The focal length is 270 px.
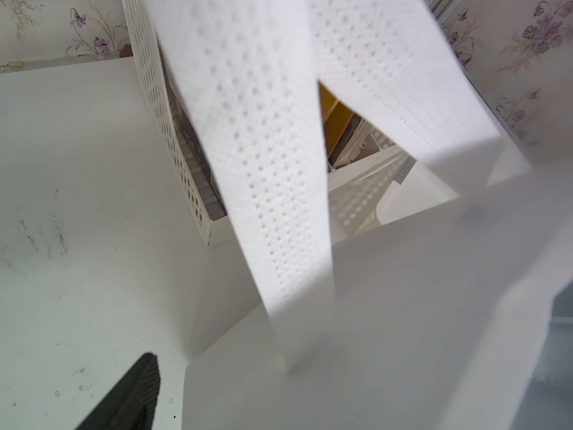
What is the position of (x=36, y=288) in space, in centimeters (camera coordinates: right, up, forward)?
(-27.7, -7.6, 27.0)

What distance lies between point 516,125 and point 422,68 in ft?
2.667

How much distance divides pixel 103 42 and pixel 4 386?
0.451m

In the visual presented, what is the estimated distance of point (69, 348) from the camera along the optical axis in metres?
0.264

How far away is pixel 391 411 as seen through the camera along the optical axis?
7.2 centimetres

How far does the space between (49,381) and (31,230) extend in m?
0.157

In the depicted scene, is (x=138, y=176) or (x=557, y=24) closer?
(x=138, y=176)

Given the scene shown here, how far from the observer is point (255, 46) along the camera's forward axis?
0.145ft

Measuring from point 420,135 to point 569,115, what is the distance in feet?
2.532

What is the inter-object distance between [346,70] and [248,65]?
2.9 centimetres

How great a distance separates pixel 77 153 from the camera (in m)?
0.331

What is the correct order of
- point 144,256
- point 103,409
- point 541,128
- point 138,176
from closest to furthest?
point 103,409, point 144,256, point 138,176, point 541,128

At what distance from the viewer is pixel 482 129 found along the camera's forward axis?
4.13 inches

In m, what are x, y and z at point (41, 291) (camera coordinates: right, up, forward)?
(-0.271, -0.080, 0.271)

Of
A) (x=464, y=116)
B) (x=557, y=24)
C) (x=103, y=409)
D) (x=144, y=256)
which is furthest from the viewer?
(x=557, y=24)

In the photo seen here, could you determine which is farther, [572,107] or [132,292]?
[572,107]

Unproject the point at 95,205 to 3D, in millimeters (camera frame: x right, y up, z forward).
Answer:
(-243, 12, 317)

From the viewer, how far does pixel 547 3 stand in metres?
0.604

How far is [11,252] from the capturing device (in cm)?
27.2

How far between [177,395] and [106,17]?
1.628 feet

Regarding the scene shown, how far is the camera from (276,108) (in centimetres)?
5.1

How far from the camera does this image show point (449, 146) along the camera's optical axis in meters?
0.102

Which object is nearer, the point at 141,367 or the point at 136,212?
the point at 141,367
